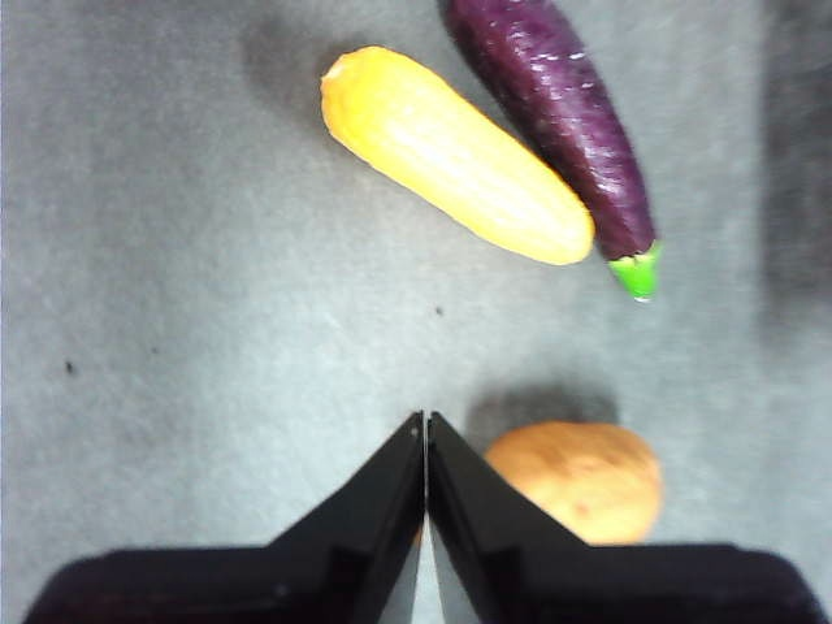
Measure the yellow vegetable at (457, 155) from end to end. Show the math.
True size ≈ 13.5 cm
Edges: (329, 70), (591, 245)
Size in pixels = √((591 − 329)² + (245 − 70)²) = 315 px
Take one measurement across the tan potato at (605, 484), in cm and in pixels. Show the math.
True size ≈ 6.9 cm
Edges: (528, 426), (654, 521)
Size in pixels = √((654 − 528)² + (521 − 426)²) = 158 px
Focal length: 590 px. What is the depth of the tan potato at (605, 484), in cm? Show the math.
Distance = focal length × true size / size in pixels = 590 × 6.9 / 158 = 25.8 cm
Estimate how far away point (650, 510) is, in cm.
26.6
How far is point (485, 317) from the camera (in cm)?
28.1
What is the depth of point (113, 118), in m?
0.214
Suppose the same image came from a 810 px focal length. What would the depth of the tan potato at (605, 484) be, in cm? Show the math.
Distance = focal length × true size / size in pixels = 810 × 6.9 / 158 = 35.4 cm
